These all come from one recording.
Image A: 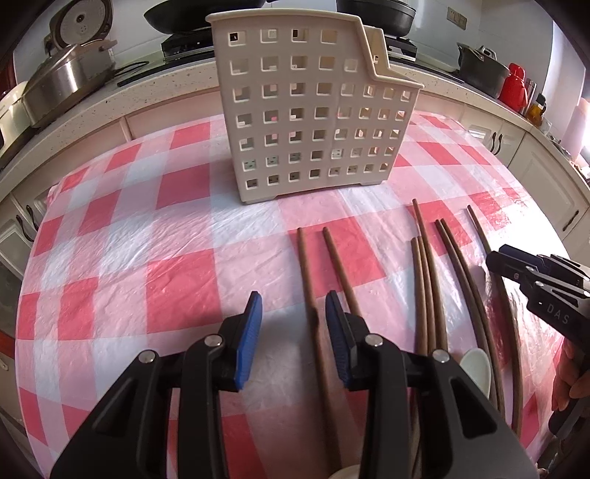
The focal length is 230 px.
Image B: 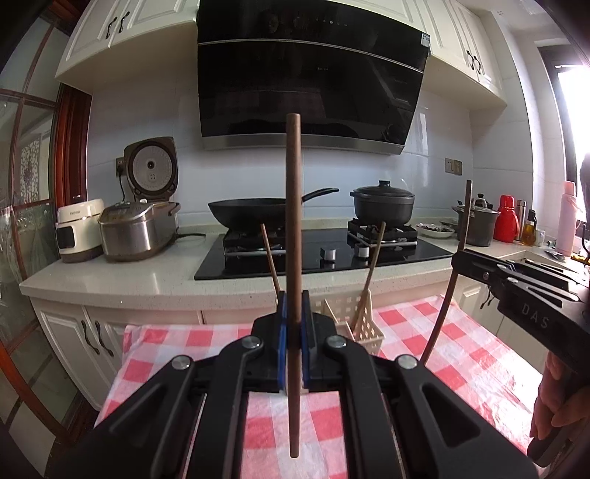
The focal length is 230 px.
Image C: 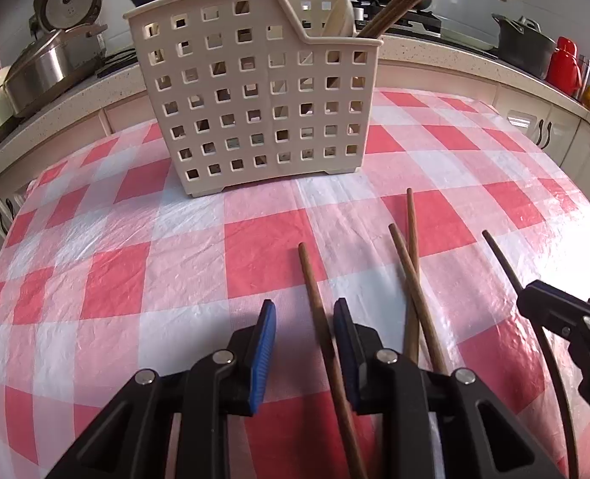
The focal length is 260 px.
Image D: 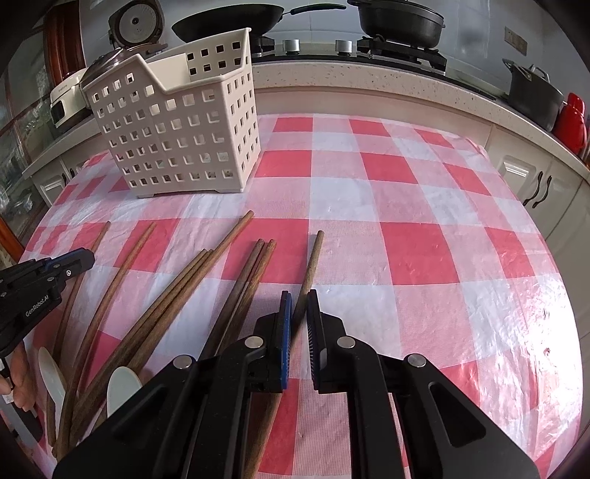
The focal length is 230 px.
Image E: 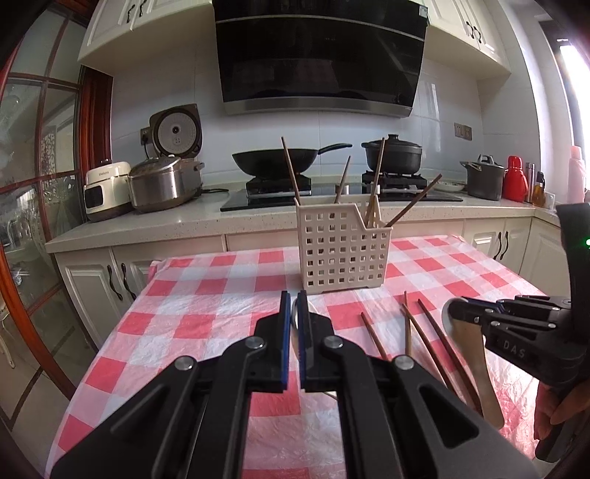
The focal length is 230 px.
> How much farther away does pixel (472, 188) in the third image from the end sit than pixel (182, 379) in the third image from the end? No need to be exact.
About 125 millimetres
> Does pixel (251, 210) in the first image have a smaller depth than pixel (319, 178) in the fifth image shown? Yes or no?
Yes
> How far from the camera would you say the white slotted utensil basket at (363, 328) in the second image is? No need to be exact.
About 339 millimetres
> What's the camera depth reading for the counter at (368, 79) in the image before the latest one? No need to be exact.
About 261 millimetres
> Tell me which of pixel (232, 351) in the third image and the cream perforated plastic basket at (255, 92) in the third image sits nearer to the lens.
Pixel (232, 351) in the third image
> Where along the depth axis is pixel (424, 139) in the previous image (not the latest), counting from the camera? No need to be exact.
About 283 millimetres
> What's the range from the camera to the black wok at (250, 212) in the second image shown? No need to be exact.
About 612 millimetres
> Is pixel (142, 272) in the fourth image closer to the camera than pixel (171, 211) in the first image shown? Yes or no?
Yes
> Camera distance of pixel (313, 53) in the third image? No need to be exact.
About 125 millimetres
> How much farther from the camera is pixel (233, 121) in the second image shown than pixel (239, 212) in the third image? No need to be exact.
581 millimetres
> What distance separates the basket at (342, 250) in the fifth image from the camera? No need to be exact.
About 343 millimetres
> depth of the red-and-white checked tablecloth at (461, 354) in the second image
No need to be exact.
About 331 millimetres
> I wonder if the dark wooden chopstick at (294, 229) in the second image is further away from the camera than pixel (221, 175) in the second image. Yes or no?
No
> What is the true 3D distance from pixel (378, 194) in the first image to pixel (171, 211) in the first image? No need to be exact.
About 190 millimetres
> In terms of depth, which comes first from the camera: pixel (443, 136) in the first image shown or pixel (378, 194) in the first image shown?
Pixel (378, 194) in the first image shown
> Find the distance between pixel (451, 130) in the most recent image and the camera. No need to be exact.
About 1036 millimetres
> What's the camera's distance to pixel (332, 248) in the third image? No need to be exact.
About 157 millimetres
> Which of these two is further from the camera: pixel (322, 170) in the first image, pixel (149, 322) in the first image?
Pixel (322, 170) in the first image
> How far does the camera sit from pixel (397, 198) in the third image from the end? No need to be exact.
About 183 millimetres
